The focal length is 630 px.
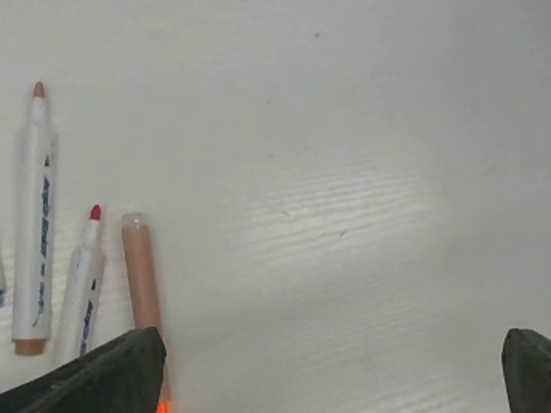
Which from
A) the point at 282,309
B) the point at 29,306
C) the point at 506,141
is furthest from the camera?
the point at 506,141

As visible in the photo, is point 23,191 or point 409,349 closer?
point 23,191

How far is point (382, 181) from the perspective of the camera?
30.9 centimetres

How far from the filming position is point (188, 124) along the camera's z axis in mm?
294

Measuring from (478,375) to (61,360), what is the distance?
0.638 ft

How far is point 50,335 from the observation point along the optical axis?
10.50 inches

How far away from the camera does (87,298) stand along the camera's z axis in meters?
0.269

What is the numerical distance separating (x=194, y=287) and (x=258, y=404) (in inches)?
2.36

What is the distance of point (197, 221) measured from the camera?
28.8 cm

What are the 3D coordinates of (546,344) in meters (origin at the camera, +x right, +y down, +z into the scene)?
(0.055, 0.028, 0.120)

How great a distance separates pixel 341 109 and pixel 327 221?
0.056 metres

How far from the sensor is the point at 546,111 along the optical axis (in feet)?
1.098

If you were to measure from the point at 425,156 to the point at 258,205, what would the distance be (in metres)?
0.090

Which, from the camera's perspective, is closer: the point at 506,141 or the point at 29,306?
the point at 29,306

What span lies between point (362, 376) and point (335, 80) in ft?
0.473

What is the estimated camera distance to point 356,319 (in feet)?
0.966

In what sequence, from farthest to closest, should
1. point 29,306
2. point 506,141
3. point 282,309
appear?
1. point 506,141
2. point 282,309
3. point 29,306

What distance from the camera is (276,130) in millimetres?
302

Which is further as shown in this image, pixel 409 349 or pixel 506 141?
pixel 506 141

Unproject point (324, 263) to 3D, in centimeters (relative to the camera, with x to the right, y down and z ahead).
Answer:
(2.3, 2.7, 29.6)

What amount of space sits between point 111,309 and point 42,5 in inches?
5.23

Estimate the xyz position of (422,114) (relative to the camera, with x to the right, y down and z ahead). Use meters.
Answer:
(0.075, -0.047, 0.319)

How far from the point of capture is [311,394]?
284mm
